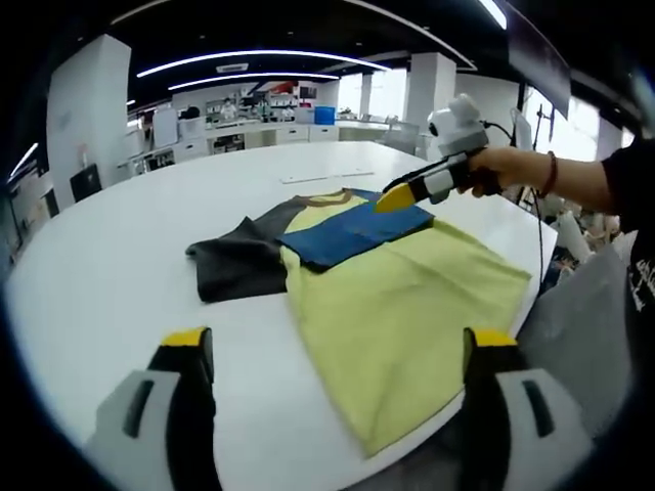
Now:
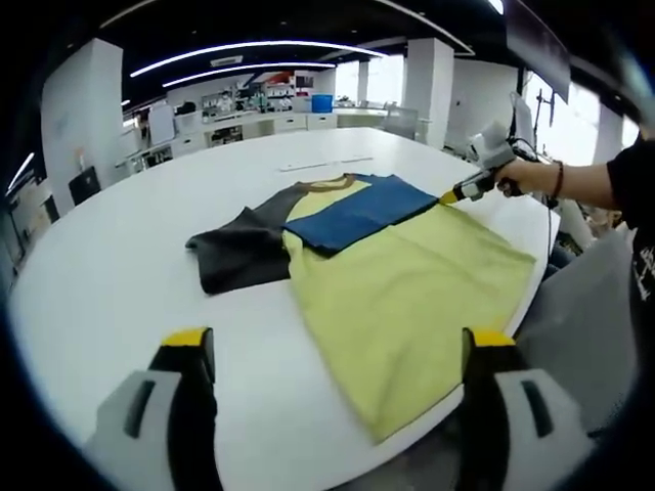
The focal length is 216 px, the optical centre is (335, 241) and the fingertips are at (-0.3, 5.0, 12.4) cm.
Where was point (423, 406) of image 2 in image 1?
[416, 420]
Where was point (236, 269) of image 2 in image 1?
[234, 279]
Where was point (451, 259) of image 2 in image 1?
[446, 275]
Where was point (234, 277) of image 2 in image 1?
[232, 287]
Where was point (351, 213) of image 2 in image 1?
[347, 228]
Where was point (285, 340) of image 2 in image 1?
[280, 352]
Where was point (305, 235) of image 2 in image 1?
[301, 251]
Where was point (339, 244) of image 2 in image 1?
[335, 260]
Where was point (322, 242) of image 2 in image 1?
[319, 257]
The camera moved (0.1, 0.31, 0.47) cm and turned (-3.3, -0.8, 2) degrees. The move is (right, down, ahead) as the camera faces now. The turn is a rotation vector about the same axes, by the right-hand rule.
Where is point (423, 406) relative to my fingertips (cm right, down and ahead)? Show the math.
Same point in image 1: (416, 420)
Lens distortion: too large to triangulate
Estimated depth ~ 13.0 cm
Right of the camera ~ 7.3 cm
Down from the camera ~ 13.8 cm
Offset = (right, down, depth) - fingertips = (7.3, 13.8, 13.0) - (-0.3, 5.0, 12.4) = (7.6, 8.8, 0.6) cm
Is that point where the fingertips would close? no
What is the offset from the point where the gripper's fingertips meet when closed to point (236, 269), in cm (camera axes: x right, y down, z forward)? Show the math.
Same point in image 1: (234, 279)
Lens distortion: small
Corrected for the turn = (234, 279) rotated by (3.3, 0.8, -2) degrees = (240, 269)
Shift in x = 240 - 236 = 4 px, too small to triangulate
Estimated depth ~ 24.9 cm
Right of the camera ~ -12.4 cm
Down from the camera ~ 3.5 cm
Offset = (right, down, depth) - fingertips = (-12.4, 3.5, 24.9) - (-0.3, 5.0, 12.4) = (-12.1, -1.5, 12.5) cm
Is that point where the fingertips would close? no
